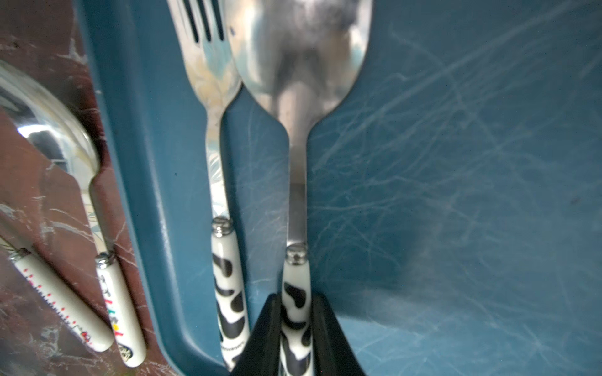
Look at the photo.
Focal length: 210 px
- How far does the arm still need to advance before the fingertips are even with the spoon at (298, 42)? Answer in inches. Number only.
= 0.3
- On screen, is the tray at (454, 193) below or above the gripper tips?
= above
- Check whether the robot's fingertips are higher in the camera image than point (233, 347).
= yes
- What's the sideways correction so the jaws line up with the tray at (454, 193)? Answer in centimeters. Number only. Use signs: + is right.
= 5.0
